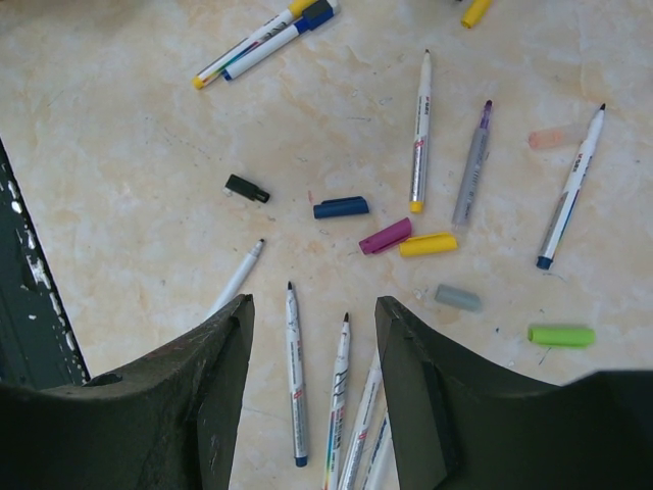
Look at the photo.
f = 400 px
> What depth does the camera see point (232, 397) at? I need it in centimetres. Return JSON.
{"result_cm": 11.2}
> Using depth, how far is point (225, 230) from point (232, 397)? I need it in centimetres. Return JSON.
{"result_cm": 22.2}
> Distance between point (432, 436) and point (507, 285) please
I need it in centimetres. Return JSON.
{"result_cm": 24.8}
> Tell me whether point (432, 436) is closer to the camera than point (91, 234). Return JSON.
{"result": true}
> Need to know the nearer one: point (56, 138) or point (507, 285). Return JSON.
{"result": "point (507, 285)"}
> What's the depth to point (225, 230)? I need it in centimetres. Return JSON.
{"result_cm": 32.0}
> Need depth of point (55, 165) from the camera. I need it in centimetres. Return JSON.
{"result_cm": 34.0}
